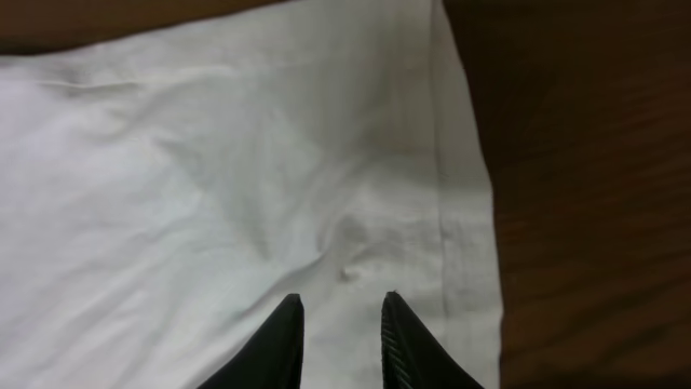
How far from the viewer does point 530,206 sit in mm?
178

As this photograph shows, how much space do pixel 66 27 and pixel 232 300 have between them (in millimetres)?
170

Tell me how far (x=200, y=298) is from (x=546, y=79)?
0.21 m

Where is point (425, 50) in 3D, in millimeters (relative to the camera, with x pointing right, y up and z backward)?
(43, 73, -178)

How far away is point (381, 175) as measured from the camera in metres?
0.18

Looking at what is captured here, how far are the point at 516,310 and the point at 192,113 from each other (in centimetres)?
19.7

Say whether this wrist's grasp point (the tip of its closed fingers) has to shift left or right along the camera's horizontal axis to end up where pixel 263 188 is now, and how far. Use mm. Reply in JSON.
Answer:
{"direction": "left", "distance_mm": 41}

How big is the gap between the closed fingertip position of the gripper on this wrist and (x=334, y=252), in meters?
0.09

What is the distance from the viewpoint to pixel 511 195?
0.18 m

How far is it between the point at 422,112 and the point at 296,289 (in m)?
0.11

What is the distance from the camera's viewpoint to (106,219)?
18.7 cm

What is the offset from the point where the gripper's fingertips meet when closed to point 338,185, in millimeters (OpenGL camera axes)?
(-2, 39, -87)

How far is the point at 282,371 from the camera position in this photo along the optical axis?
0.07 m

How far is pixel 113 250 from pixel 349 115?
14.5 cm

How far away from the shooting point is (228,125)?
0.599 ft

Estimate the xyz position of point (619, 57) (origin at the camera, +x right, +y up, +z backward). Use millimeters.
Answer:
(139, 68, -174)

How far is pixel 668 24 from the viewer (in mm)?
173

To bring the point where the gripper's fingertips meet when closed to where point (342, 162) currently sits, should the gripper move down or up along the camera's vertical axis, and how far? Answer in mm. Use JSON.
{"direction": "up", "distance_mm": 50}

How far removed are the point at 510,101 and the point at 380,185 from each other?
78 millimetres

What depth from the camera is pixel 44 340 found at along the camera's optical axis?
0.19 meters

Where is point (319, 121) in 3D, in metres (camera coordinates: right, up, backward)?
(-0.012, 0.037, -0.181)

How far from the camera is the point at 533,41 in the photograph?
0.575ft
